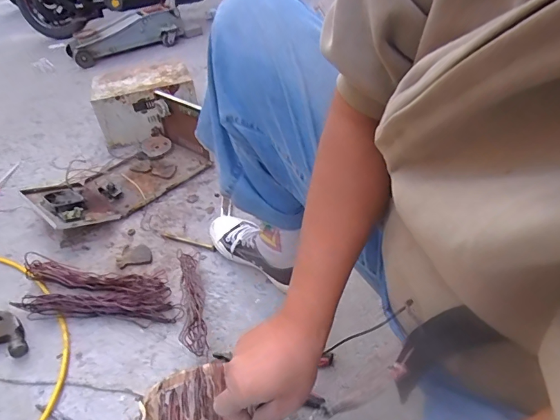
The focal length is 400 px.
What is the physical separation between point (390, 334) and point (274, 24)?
0.492 metres

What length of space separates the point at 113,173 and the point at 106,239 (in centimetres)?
26.7

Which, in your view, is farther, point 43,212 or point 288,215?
point 43,212

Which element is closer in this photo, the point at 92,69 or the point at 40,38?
the point at 92,69

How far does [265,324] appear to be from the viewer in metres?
0.411

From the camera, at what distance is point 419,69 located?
222 mm

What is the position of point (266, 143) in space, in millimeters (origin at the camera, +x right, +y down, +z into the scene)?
(-18, -88, 522)

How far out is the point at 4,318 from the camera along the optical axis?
28.05 inches

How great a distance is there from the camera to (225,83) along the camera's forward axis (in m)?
0.508

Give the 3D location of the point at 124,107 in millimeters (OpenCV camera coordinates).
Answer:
(-452, -296, 1132)

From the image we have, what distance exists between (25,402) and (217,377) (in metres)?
0.369

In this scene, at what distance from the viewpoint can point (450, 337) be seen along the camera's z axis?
0.281 meters

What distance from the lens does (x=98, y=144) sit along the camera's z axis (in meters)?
1.256

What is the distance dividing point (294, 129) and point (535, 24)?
33.3 centimetres

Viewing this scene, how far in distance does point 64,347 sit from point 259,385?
0.476 m

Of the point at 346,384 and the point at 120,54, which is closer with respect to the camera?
the point at 346,384

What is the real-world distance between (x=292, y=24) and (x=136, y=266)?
58.7 cm

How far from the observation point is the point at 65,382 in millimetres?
632

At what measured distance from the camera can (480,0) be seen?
8.29 inches

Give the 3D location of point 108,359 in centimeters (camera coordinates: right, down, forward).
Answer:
(-29.0, 25.3, 66.0)

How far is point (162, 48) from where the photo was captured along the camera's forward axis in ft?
6.260

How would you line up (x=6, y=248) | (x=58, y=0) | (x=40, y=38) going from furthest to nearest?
(x=40, y=38) > (x=58, y=0) > (x=6, y=248)

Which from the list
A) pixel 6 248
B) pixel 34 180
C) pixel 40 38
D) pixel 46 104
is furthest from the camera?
pixel 40 38
